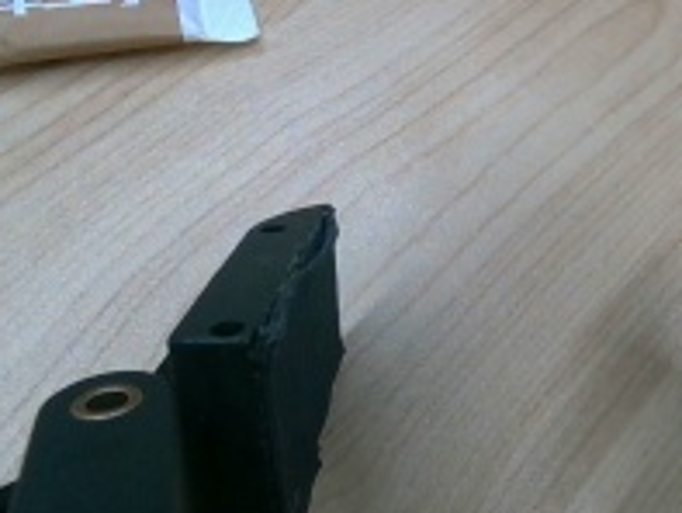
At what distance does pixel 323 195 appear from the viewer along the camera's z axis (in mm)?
122

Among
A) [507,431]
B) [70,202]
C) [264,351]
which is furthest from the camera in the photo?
[70,202]

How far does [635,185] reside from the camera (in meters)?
0.119

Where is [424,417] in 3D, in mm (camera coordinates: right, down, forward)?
(12, 22, 103)

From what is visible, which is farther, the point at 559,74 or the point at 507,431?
the point at 559,74

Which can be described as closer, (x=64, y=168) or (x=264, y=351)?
(x=264, y=351)

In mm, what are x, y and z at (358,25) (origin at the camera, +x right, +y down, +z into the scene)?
(4, -42, 140)

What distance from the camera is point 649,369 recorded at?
103 millimetres

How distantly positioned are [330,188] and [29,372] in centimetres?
5.0

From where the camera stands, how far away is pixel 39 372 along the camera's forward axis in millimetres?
112

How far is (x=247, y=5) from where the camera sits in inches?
5.62

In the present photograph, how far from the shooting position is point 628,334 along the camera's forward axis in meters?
0.106

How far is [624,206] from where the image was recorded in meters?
0.117

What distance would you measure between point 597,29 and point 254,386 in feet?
0.335

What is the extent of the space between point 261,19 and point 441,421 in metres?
0.081

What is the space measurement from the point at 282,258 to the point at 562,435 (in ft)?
0.154

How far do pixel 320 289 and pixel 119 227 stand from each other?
0.154ft

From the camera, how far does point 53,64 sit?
14.0 centimetres

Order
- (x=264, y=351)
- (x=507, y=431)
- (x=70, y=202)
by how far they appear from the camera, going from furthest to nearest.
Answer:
(x=70, y=202)
(x=507, y=431)
(x=264, y=351)

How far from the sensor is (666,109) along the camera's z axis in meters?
0.126

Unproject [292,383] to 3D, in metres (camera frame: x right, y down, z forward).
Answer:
(-0.005, 0.013, 0.076)

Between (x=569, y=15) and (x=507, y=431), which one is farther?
(x=569, y=15)
